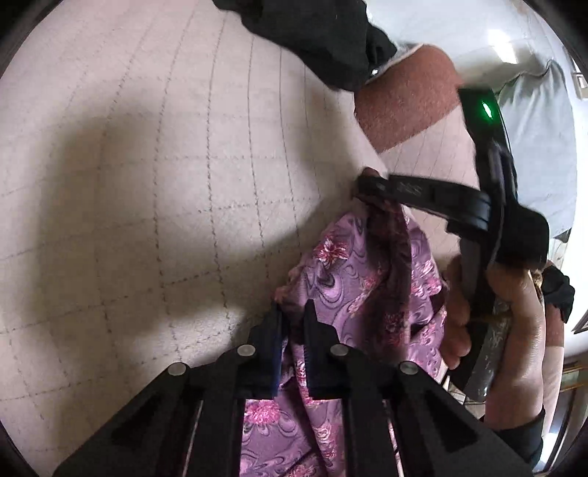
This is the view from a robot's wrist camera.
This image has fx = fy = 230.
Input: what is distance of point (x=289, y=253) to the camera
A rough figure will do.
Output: 14 cm
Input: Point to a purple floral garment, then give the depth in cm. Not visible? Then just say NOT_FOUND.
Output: (x=360, y=264), 18 cm
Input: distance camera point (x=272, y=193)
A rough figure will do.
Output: 14 cm
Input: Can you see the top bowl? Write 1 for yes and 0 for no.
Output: 0
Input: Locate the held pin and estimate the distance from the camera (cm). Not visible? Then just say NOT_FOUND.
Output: NOT_FOUND
